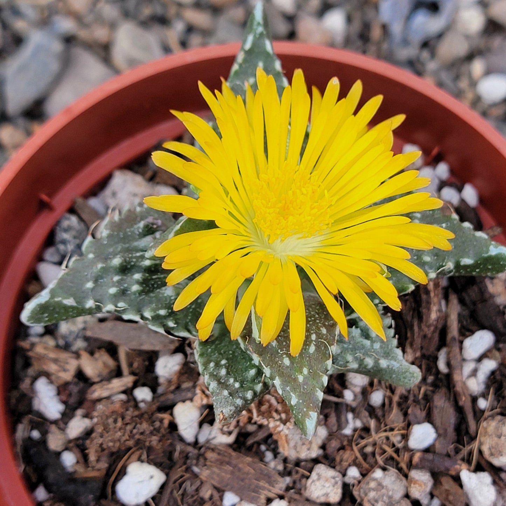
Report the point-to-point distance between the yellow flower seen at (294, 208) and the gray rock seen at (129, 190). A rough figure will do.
4 centimeters.

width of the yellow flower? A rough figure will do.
4 centimeters.

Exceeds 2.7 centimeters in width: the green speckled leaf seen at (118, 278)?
No.

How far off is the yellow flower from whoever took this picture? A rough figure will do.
12 centimeters.

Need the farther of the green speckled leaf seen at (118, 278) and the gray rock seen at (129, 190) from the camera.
The gray rock.

